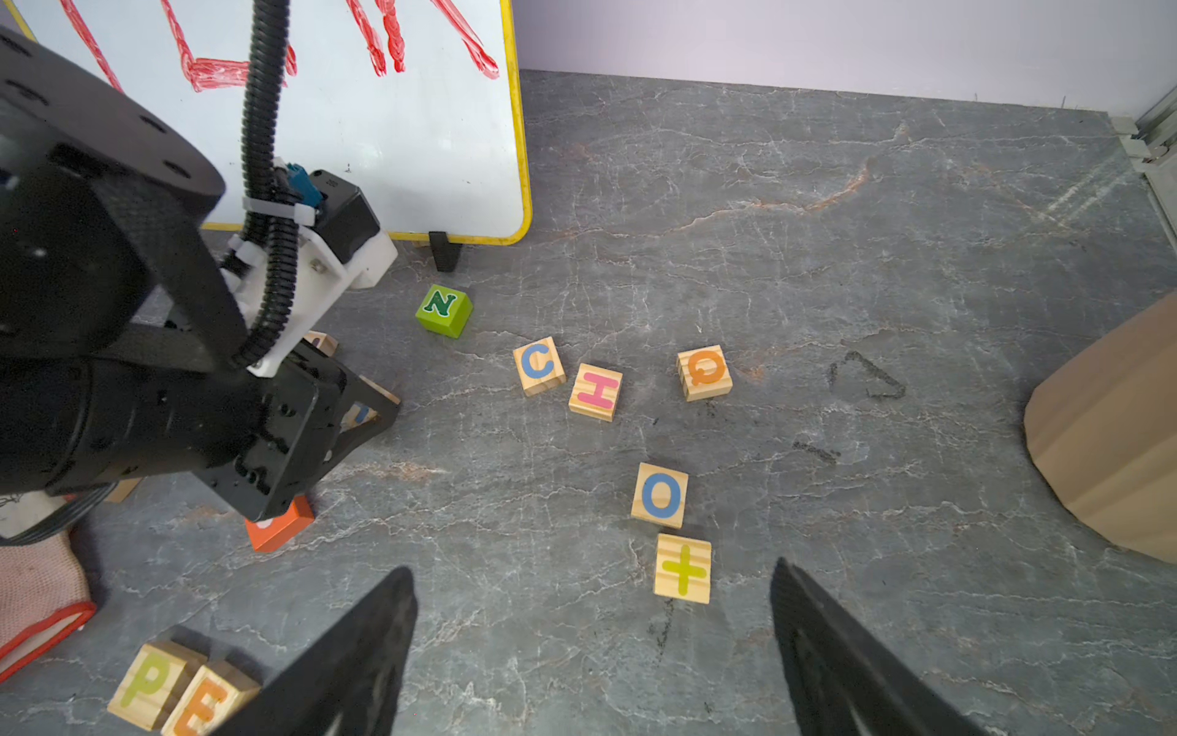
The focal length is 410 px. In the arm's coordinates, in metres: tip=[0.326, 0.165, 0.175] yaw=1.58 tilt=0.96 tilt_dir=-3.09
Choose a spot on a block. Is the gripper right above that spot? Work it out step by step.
Block: at (684, 555)
Going straight down, the gripper lands at: (611, 598)
Offset right in the picture ≈ 0.041 m
Offset up in the picture ≈ 0.020 m
Picture right, in the arm's axes = (cos(yaw), sin(yaw)) = (cos(1.58), sin(1.58)) = (-0.009, 1.000)
Picture up, in the arm's axes = (-sin(yaw), cos(yaw)) = (-1.000, -0.009)
Move = offset right × picture right + offset up × picture up = 0.041 × (-0.009, 1.000) + 0.020 × (-1.000, -0.009) = (-0.020, 0.041) m
Target = tip + move = (0.326, 0.165) + (-0.020, 0.041) = (0.306, 0.206) m
Distance to move = √((-0.020)² + 0.041²) = 0.046 m
Lined up (within 0.02 m)? 0.046 ≥ 0.02, so no
